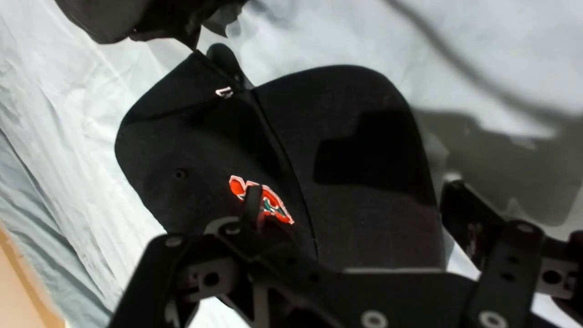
Find the real distance, not the image one, between the black baseball cap near (280, 152) and the point at (165, 269). Use centimetres. Reply in plain English.
=> Straight-line distance, the black baseball cap near (280, 152) to the point at (165, 269): 11.6 centimetres.
Find the real distance, not the image one, between the point at (141, 212) and the point at (406, 188). Use centimetres. Reply in plain English.
=> Straight-line distance, the point at (141, 212) to the point at (406, 188): 44.8 centimetres.
Find the real distance, not the image one, between the point at (21, 110) and the point at (412, 18). Use centimetres. Reply in plain English.
=> Straight-line distance, the point at (21, 110) to the point at (412, 18): 105.4 centimetres.
